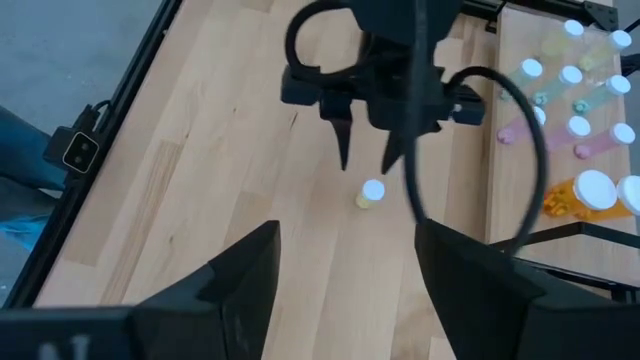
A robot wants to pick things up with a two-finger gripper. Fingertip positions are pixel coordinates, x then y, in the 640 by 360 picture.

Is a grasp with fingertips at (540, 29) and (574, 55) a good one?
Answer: Yes

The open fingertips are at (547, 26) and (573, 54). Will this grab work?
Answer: Yes

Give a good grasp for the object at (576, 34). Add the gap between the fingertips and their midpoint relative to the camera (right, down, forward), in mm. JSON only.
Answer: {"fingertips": [[545, 30], [572, 52]], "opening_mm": 51, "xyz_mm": [354, -202, 471]}

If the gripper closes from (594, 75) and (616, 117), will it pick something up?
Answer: Yes

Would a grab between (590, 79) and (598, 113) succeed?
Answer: Yes

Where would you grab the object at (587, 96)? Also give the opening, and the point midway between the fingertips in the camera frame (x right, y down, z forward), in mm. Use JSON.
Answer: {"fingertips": [[588, 80], [610, 113]], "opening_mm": 54, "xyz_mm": [390, -113, 443]}

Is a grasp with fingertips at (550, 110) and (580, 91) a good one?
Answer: No

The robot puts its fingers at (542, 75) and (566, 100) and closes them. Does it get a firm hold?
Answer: Yes

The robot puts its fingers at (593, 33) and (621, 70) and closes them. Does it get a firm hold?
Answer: Yes

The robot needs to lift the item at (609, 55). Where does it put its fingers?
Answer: [[600, 34], [603, 72]]

